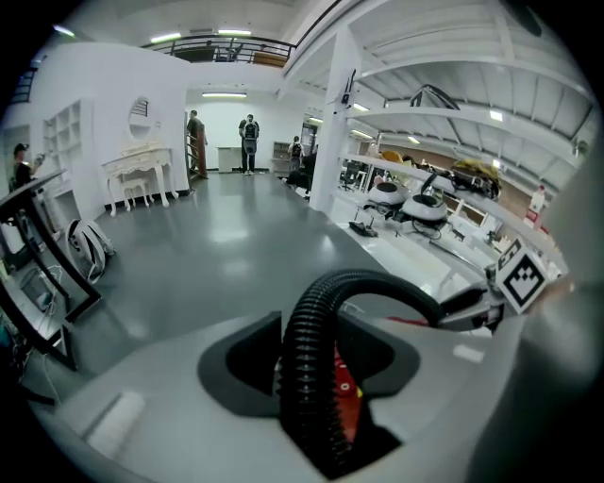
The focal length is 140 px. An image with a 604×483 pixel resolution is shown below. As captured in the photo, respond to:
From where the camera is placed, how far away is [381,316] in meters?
0.670

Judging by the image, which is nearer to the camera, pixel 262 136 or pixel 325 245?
pixel 325 245

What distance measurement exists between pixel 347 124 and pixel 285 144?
145.03 inches

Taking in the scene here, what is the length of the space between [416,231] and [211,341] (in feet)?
3.522

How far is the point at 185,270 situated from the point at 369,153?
6.296ft

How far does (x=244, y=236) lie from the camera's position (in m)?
1.142

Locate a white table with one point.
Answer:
(141, 159)

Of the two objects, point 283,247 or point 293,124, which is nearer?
point 283,247

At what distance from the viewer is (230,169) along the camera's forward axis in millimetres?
3613

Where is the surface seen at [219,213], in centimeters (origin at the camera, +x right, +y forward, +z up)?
(-98.1, 144.4, 31.4)

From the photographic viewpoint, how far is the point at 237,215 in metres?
1.444

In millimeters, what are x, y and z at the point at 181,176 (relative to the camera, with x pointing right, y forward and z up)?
(-1885, 1631, 979)

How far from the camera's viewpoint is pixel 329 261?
39.68 inches

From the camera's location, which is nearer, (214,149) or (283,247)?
(283,247)

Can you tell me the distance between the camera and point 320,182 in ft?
5.213

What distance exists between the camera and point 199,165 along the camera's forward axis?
2630 millimetres

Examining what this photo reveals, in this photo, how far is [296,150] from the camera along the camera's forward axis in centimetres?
378.9

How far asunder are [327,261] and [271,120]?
4.773m
